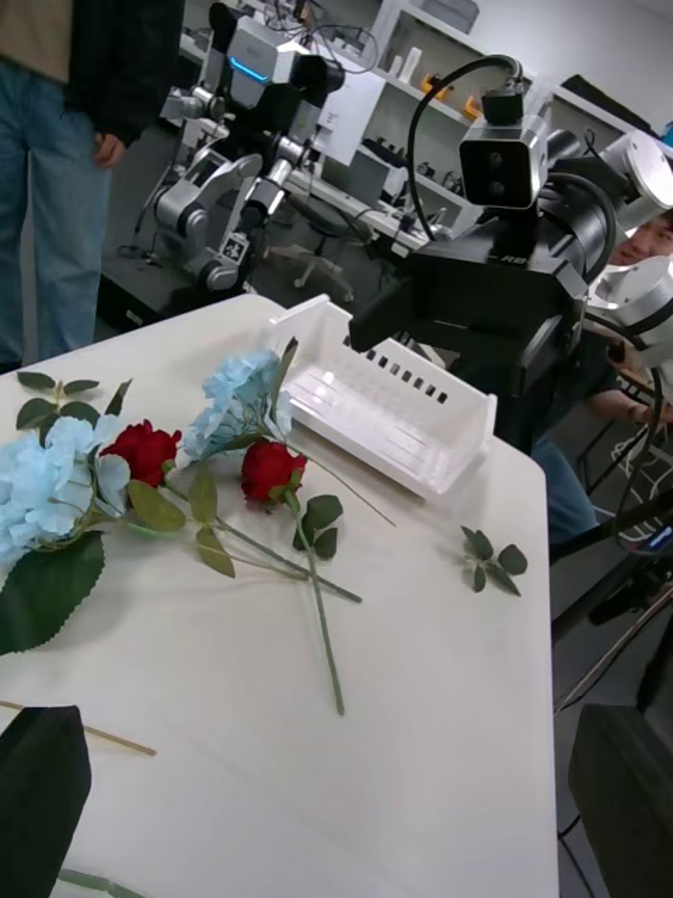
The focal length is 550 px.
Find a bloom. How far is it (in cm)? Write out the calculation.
Position in the image: (241, 397)
Opposite edges: (221, 367), (239, 436)
Span in pixels = √((239 - 221)² + (436 - 367)²) = 71 px
Real span ≈ 8.2 cm
Depth = focal length × real span / span in pixels = 550 × 8.2 / 71 = 63.5 cm
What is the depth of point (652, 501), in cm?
132.9
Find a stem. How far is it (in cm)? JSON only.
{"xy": [290, 500], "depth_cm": 62.6}
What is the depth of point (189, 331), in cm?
91.3
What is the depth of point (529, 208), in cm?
35.2
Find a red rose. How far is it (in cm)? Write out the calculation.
Position in the image: (265, 466)
Opposite edges: (242, 464), (300, 482)
Span in pixels = √((300 - 242)² + (482 - 464)²) = 61 px
Real span ≈ 6.8 cm
Depth = focal length × real span / span in pixels = 550 × 6.8 / 61 = 61.3 cm
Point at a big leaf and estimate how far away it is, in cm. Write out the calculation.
Position in the image: (150, 507)
Opposite edges: (129, 487), (178, 529)
Span in pixels = √((178 - 129)² + (529 - 487)²) = 65 px
Real span ≈ 6.3 cm
Depth = focal length × real span / span in pixels = 550 × 6.3 / 65 = 53.3 cm
